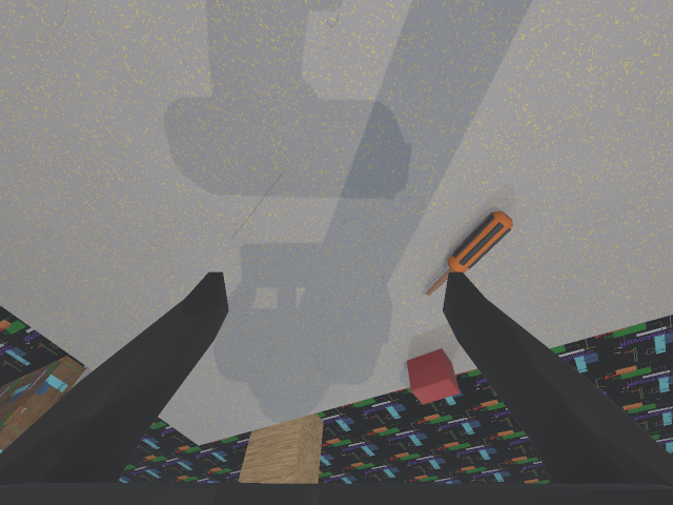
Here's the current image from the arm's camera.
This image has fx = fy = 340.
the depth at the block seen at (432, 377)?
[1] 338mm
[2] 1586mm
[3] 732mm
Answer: 1
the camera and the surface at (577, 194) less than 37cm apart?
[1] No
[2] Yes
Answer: 2
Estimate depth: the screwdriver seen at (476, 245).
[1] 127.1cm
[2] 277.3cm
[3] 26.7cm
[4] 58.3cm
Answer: 3
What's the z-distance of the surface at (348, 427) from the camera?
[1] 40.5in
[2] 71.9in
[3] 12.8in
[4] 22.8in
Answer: 2
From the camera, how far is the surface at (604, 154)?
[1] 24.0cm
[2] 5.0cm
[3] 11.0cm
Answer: 1
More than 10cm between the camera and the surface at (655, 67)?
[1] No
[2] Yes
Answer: 2
